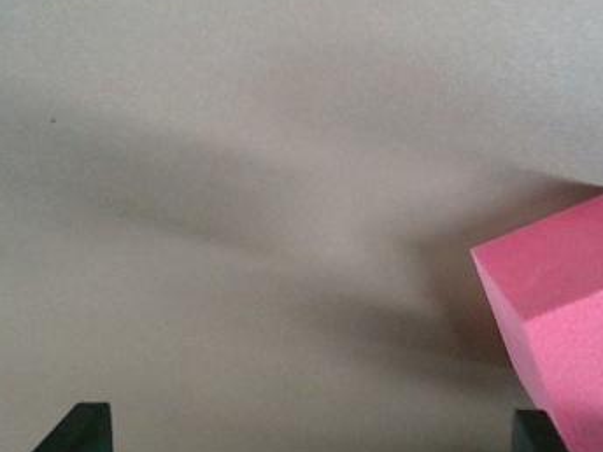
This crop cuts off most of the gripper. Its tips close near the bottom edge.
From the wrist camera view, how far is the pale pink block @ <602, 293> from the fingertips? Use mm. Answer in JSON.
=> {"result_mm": 100}
